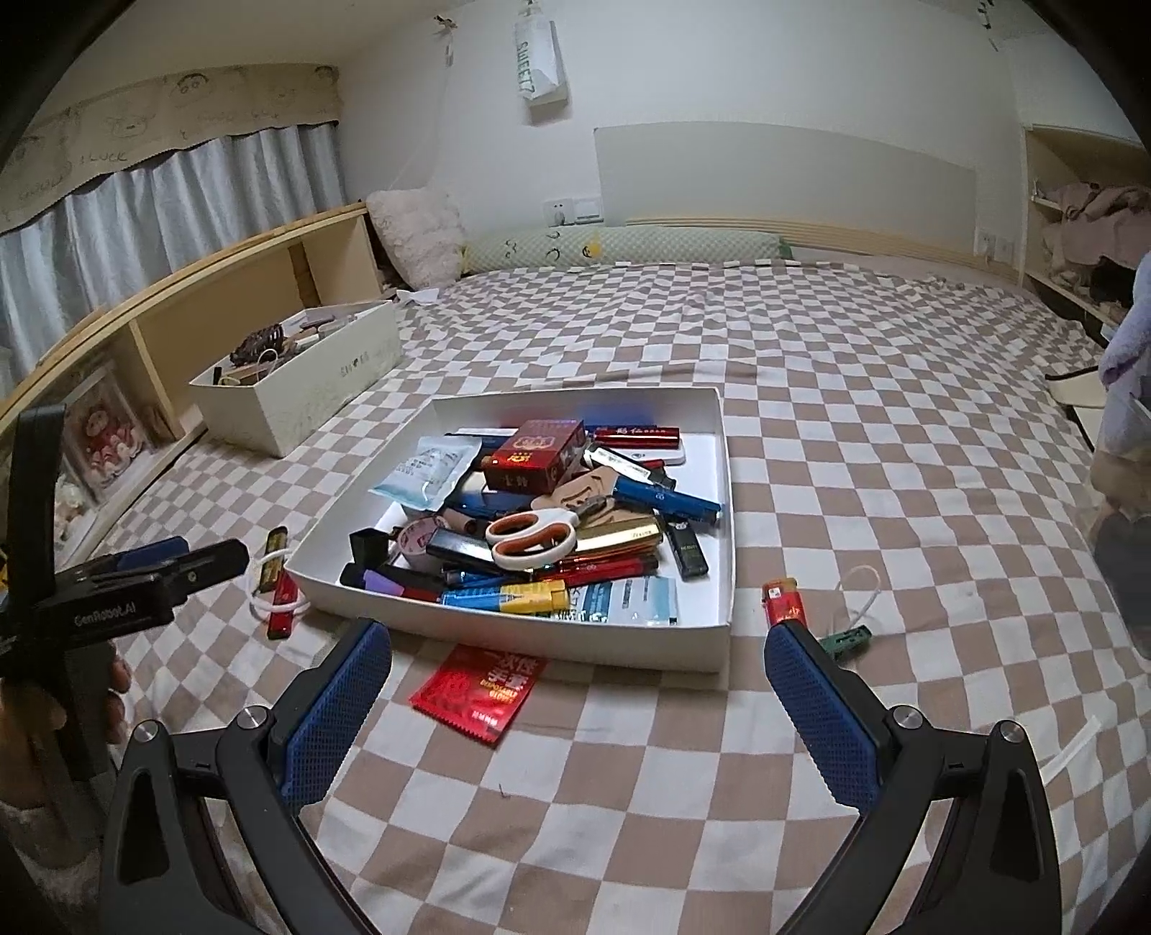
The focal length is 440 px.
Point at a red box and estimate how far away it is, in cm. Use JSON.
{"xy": [537, 456], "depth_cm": 33.5}
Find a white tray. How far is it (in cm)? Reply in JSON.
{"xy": [693, 644], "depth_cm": 21.2}
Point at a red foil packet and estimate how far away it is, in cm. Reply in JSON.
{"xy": [477, 690], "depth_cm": 23.6}
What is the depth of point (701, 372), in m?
0.514
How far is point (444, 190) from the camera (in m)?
1.108
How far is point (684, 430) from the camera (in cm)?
42.7
